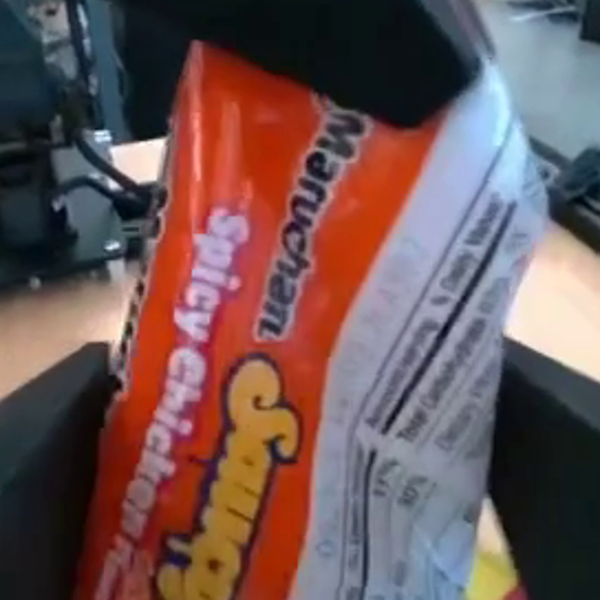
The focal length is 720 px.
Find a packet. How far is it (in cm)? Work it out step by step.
Position in the image: (349, 230)
Opposite edges: (129, 328), (494, 406)
Size in pixels = sqrt((494 - 129)^2 + (406 - 328)^2) = 373 px
True size: about 4.5 cm
Distance from the camera = focal length * true size / size in pixels = 720 * 4.5 / 373 = 8.7 cm
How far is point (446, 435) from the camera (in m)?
0.086
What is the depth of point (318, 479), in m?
0.084
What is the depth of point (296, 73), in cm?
8.1
